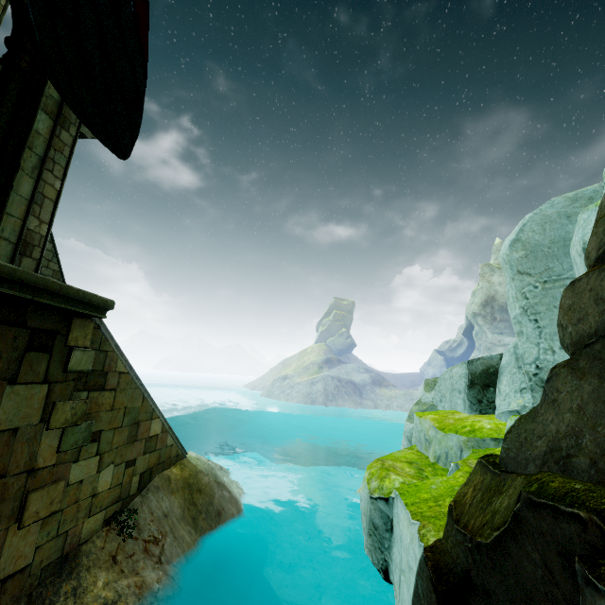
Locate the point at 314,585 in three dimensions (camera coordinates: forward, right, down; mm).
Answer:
(6859, 268, 6420)

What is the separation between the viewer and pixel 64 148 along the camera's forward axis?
7121mm

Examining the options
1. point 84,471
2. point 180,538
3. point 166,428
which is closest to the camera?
point 84,471

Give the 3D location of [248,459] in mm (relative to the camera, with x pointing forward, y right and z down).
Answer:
(15547, -2794, 8089)

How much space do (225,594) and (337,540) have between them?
3924mm

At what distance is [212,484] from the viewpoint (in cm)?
866

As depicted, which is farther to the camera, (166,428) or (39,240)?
(166,428)

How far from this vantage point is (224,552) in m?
7.57

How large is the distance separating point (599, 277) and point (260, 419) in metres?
43.5

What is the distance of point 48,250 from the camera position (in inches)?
430

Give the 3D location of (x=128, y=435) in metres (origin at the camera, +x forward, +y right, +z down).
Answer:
(6.47, -3.73, 2.84)

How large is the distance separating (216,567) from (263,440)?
31.6 m

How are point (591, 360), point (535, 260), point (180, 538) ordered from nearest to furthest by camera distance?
point (591, 360) → point (535, 260) → point (180, 538)

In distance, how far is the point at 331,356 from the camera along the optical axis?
192 feet

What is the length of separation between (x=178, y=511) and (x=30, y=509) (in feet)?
11.9

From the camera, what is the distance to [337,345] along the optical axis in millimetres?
73688

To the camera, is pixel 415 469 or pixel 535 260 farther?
pixel 535 260

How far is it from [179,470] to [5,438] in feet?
16.7

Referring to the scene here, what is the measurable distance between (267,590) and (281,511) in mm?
3732

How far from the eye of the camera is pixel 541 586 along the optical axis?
5.83 ft

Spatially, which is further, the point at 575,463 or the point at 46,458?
the point at 46,458

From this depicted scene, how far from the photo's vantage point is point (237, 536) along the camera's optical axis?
8.12 metres

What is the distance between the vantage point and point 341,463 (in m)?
30.2
